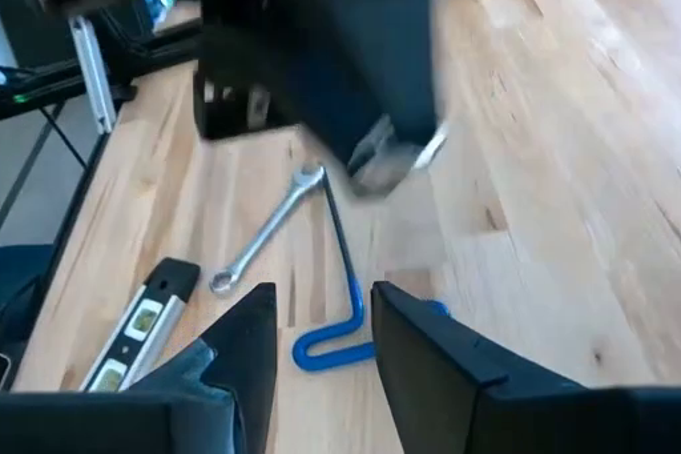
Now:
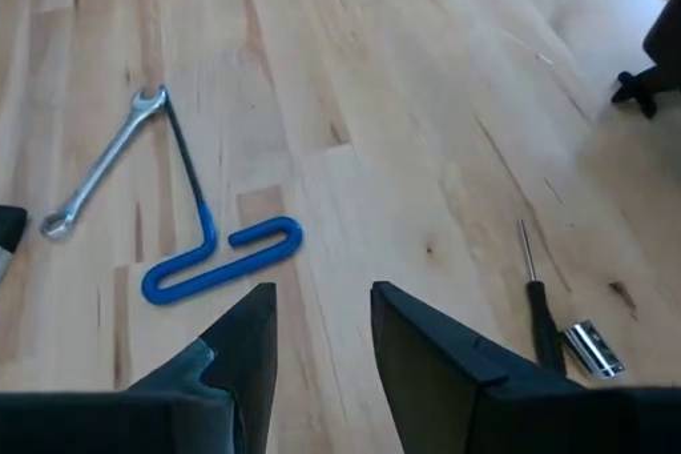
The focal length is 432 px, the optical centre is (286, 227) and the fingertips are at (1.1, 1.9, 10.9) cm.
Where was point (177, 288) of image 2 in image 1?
[324, 357]
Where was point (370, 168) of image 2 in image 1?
[529, 258]
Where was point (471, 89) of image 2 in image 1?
[655, 178]
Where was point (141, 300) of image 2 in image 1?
[291, 363]
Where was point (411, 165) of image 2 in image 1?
[577, 259]
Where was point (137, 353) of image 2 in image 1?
[284, 415]
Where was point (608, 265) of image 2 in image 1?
out of view
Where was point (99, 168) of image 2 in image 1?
[262, 234]
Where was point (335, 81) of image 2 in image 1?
[492, 165]
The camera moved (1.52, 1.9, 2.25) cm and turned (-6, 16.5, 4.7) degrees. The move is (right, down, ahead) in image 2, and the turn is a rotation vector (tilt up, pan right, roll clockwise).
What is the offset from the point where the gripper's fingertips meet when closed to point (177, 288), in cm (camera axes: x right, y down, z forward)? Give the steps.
In image 1: (324, 357)
Lens distortion: small
Corrected for the turn = (324, 357) rotated by (6, -16.5, -4.7) degrees = (208, 312)
Shift in x = 208 - 177 = 31 px
Pixels from centre = 208 - 286 = -78 px
Depth = (focal length * move right - pixels from centre * move ahead) / shift = (432 * 1.52 - (-78) * 2.25) / 31 = (656.64 - (-175.5)) / 31 = 832.14 / 31 = 26.8 cm
Right of the camera = (x - centre x) * depth / focal length = (177 - 286) * 26.8 / 432 = -6.8 cm
Down from the camera = (y - centre y) * depth / focal length = (288 - 227) * 26.8 / 432 = 3.8 cm
From the fingertips = (right, down, depth) - fingertips = (-6.8, 3.8, 26.8) - (1.1, 1.9, 10.9) = (-7.9, 1.9, 15.9) cm
Would the fingertips close on that exact spot? no
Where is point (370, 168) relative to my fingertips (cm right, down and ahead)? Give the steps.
In image 1: (529, 258)
Lens distortion: small
Corrected for the turn = (529, 258) rotated by (6, -16.5, -4.7) degrees = (384, 198)
Shift in y = 198 - 168 = 30 px
Pixels from centre = 198 - 227 = -29 px
Depth = (focal length * move down - pixels from centre * move ahead) / shift = (432 * 1.9 - (-29) * 2.25) / 30 = (820.8 - (-65.25)) / 30 = 886.05 / 30 = 29.5 cm
Right of the camera = (x - centre x) * depth / focal length = (370 - 286) * 29.5 / 432 = 5.7 cm
Down from the camera = (y - centre y) * depth / focal length = (168 - 227) * 29.5 / 432 = -4.0 cm
From the fingertips = (right, down, depth) - fingertips = (5.7, -4.0, 29.5) - (1.1, 1.9, 10.9) = (4.6, -5.9, 18.6) cm
Would the fingertips close on that exact spot? no
